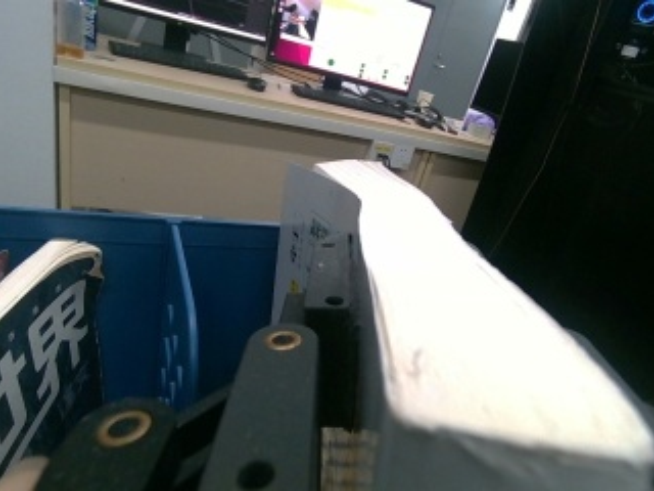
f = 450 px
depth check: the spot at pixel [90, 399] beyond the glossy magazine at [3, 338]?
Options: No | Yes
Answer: Yes
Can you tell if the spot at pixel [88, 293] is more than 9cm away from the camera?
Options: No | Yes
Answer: Yes
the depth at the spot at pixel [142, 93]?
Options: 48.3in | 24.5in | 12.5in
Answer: 48.3in
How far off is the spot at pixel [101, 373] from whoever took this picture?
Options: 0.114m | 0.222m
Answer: 0.222m
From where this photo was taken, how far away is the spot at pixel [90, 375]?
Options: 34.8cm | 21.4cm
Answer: 21.4cm
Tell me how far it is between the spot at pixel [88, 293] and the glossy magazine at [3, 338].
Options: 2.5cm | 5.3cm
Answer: 5.3cm
